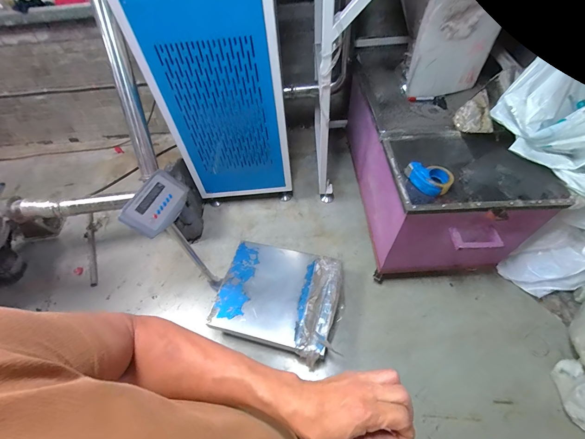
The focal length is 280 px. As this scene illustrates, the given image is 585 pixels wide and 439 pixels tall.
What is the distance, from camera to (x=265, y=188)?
1.939 m

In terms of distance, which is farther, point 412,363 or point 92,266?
point 92,266

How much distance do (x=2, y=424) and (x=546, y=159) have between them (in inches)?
60.94

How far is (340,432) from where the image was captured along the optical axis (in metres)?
0.308

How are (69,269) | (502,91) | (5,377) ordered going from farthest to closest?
(69,269)
(502,91)
(5,377)

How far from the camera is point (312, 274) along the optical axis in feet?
4.987

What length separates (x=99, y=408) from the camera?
184 millimetres

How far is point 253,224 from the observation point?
1948mm

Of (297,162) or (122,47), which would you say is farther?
(297,162)

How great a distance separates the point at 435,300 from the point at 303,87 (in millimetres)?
1523

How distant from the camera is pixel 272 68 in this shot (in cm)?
132.6

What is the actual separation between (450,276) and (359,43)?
4.925 ft

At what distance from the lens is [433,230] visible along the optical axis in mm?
1214

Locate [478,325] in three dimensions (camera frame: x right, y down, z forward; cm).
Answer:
(93.4, 52.9, 142.7)

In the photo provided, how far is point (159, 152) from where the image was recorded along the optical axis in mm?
2546

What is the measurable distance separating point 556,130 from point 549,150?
73mm

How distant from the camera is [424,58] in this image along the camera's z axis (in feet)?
4.350

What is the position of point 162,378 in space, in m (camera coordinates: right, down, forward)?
(-0.161, 0.197, 0.351)

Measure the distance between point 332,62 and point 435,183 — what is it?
66.3 centimetres

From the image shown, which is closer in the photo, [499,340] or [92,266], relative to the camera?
[499,340]

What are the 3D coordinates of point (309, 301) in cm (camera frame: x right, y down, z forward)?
(8.7, 41.0, 142.4)

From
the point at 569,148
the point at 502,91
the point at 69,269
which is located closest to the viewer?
the point at 569,148

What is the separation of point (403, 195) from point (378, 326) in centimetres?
75.4
